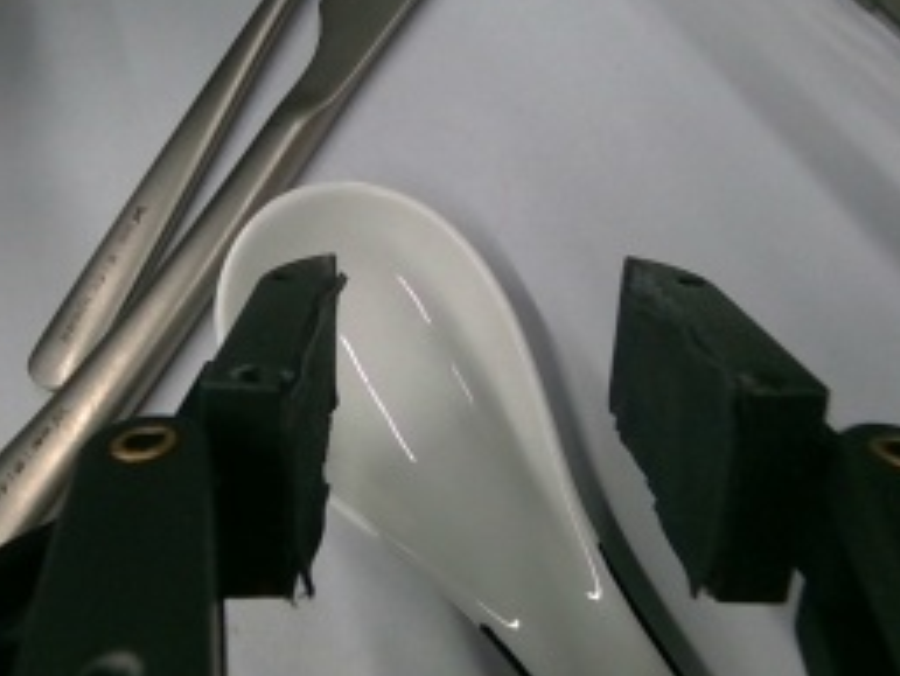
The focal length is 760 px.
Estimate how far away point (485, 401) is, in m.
0.115
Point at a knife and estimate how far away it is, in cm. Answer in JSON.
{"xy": [1, 506], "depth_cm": 13.0}
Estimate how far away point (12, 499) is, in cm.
13.0
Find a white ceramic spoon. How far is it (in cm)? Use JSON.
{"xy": [446, 467], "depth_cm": 11.3}
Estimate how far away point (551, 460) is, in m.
0.107
